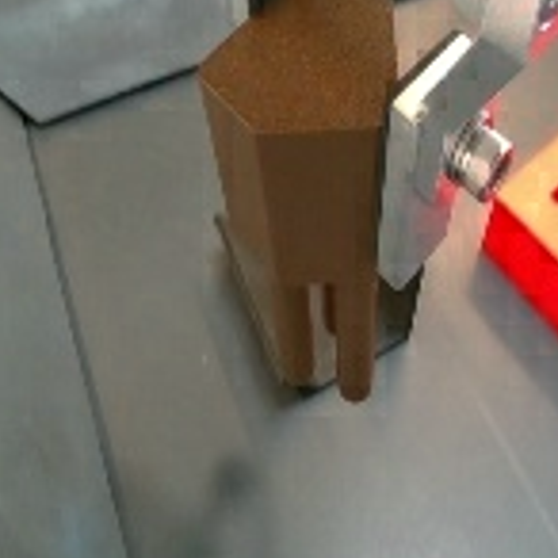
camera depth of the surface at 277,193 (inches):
4.8
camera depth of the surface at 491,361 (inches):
17.0
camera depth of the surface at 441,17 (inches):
24.4
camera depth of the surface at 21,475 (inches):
13.8
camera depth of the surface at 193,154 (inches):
21.2
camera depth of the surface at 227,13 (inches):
23.3
